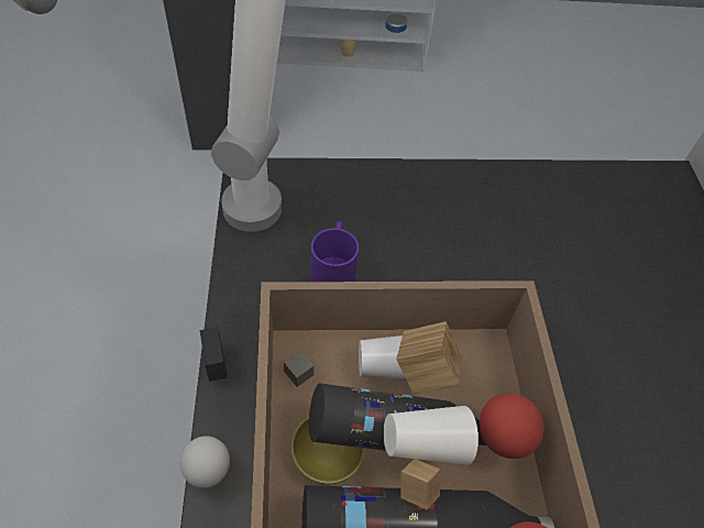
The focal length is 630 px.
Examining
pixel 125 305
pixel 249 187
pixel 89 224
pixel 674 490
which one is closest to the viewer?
pixel 674 490

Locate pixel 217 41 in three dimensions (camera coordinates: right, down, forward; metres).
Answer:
(-0.413, -0.683, 1.907)

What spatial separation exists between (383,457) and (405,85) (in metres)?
1.937

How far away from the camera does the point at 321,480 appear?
0.849 metres

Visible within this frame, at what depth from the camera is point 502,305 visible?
3.186ft

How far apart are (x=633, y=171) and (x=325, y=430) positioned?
845mm

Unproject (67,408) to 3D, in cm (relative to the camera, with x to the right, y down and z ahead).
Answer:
(-76.9, 39.2, 165.9)

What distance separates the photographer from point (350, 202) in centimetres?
117.6

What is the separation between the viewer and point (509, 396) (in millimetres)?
836

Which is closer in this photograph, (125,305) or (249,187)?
(249,187)

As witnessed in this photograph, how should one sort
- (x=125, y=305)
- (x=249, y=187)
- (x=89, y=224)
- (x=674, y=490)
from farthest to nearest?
(x=89, y=224) → (x=125, y=305) → (x=249, y=187) → (x=674, y=490)

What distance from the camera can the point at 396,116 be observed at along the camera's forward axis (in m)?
2.435

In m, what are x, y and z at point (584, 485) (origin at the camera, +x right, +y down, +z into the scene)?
(0.276, 0.264, 0.769)

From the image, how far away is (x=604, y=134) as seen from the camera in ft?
7.979

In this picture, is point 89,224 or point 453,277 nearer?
point 453,277

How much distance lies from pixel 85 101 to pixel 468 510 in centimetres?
221.1

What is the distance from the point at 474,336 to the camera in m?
1.019

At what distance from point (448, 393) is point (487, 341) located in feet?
0.379

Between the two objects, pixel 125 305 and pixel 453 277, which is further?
pixel 125 305

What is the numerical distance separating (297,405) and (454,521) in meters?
0.282

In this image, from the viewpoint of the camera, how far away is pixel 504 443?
2.657 feet

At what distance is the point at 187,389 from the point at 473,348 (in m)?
0.982

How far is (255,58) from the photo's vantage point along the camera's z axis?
841 mm
